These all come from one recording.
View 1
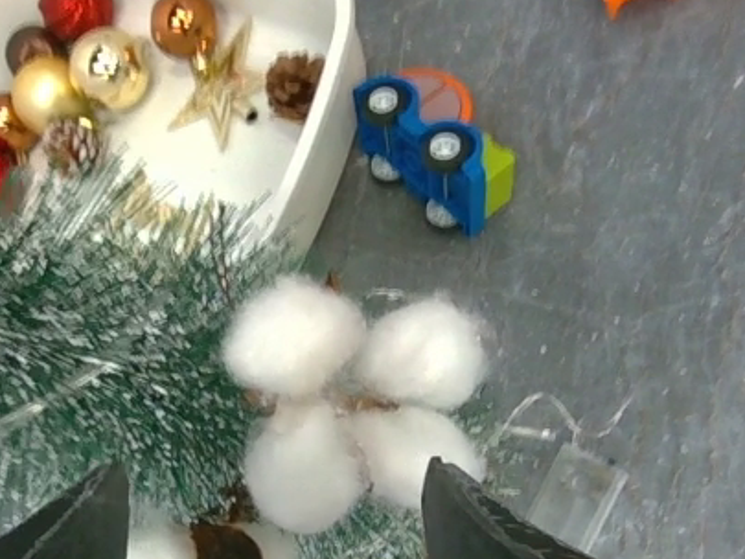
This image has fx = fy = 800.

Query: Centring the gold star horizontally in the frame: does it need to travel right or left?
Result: right
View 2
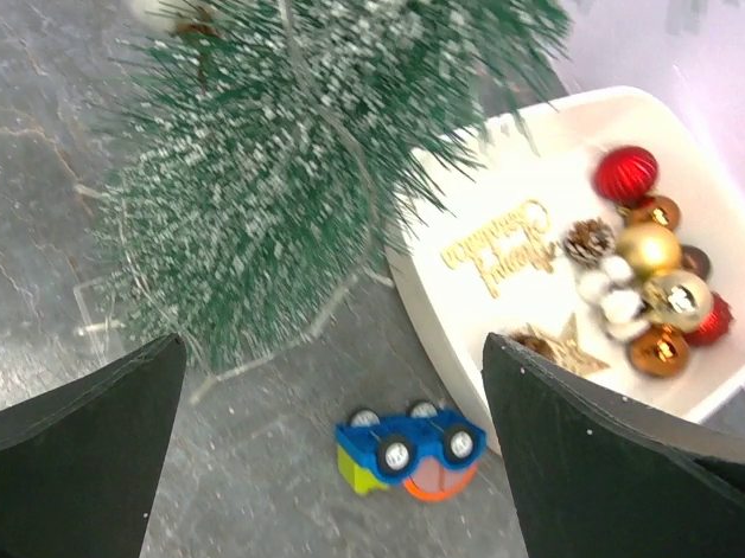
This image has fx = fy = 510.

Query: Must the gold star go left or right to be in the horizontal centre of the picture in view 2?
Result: left
